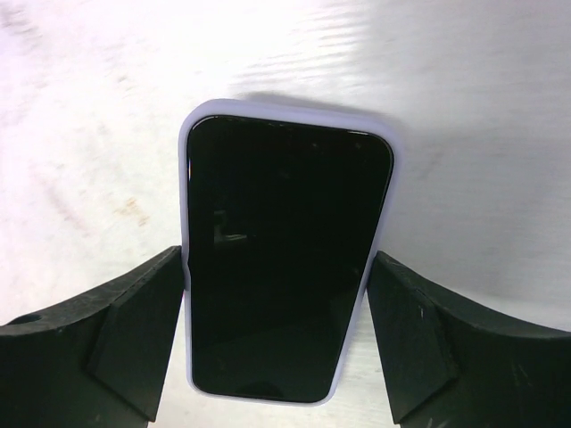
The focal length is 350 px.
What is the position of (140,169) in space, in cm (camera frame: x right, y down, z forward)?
(-6.7, -2.0, 16.4)

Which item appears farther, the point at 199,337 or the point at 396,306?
the point at 199,337

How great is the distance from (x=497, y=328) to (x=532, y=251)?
0.080 meters

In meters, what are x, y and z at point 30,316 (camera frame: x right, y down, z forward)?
(-0.056, 0.023, 0.077)

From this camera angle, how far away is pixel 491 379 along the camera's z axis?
0.061 m

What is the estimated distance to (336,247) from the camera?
130 millimetres

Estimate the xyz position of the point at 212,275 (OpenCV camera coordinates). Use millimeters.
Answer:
(-28, 24, 138)

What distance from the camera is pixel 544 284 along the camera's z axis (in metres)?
0.132

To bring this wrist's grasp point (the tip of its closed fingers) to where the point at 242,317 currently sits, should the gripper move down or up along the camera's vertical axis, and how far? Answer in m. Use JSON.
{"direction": "down", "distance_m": 0.026}

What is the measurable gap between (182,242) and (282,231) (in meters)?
0.039

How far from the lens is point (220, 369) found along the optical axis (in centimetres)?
16.4

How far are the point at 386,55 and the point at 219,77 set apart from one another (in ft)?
0.204

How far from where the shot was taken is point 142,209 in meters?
0.174

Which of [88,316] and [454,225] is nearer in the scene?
[88,316]

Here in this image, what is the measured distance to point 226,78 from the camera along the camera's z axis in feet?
0.440

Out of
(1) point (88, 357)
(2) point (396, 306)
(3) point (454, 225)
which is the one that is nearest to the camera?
(1) point (88, 357)

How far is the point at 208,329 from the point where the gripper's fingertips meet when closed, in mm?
44

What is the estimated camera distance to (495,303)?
141 millimetres

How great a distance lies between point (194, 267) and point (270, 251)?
0.031 m

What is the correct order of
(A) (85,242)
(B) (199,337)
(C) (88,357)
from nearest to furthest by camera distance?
(C) (88,357), (B) (199,337), (A) (85,242)

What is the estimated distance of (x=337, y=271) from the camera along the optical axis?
135 mm

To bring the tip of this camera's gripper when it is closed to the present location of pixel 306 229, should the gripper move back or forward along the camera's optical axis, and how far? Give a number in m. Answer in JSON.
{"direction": "back", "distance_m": 0.022}

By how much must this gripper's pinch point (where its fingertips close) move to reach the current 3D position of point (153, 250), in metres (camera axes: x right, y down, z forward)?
(-0.065, 0.001, 0.034)

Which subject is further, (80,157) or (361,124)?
(80,157)

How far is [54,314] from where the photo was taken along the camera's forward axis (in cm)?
7.6

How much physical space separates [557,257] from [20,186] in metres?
0.257

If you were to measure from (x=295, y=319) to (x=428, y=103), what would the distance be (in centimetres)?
9.7
